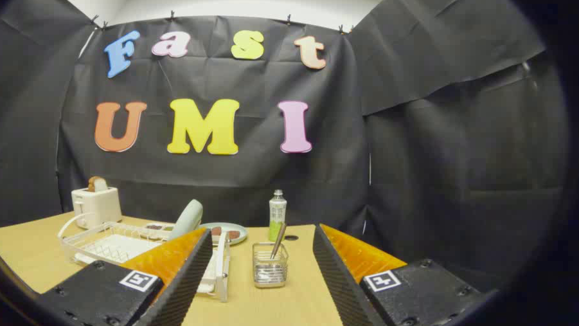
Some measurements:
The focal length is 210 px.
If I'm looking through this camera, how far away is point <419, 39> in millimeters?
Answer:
624
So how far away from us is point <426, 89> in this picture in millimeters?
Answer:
678
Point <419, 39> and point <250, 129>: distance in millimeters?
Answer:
991
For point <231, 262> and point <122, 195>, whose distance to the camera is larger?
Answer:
point <122, 195>
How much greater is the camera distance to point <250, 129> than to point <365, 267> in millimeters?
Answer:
914
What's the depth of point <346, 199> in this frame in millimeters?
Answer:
1100
